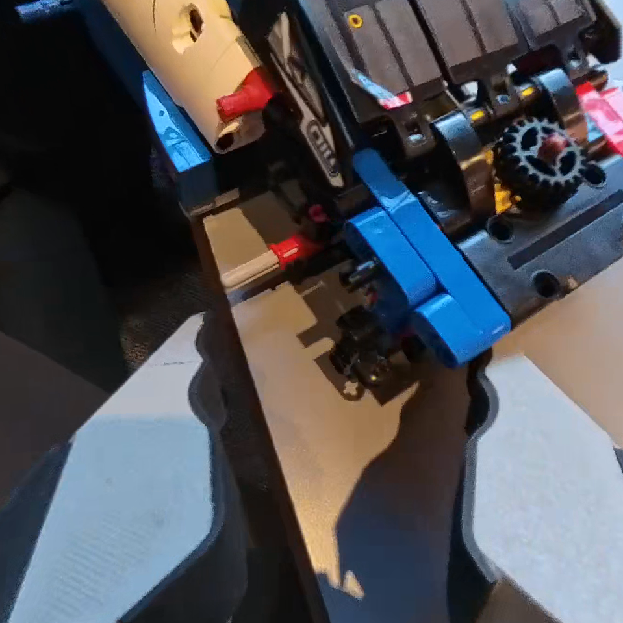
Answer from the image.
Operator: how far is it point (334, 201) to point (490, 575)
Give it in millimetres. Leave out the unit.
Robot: 82
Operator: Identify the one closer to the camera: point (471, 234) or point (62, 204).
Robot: point (471, 234)
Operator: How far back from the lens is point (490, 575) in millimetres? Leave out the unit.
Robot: 64
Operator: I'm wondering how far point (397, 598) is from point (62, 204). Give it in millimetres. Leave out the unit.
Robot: 389
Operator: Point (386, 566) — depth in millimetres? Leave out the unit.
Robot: 127
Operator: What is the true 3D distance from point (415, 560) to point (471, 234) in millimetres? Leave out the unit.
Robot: 83
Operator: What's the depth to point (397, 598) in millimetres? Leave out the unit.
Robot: 124
